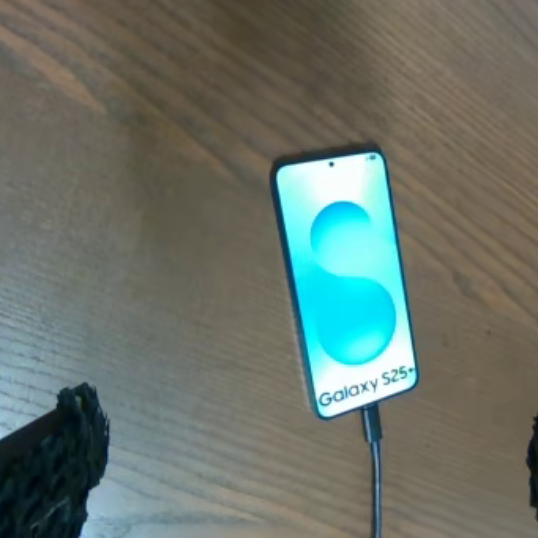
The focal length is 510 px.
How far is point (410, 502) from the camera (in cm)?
34.8
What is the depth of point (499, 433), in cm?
37.9
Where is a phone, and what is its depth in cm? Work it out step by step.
Position in the image: (330, 183)
Endpoints: (325, 152), (367, 405)
Size in pixels = sqrt((367 - 325)^2 + (405 - 152)^2) = 256 px
Real size: about 15.8 cm
Distance from the camera = focal length * real size / size in pixels = 510 * 15.8 / 256 = 31.5 cm
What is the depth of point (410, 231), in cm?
34.0
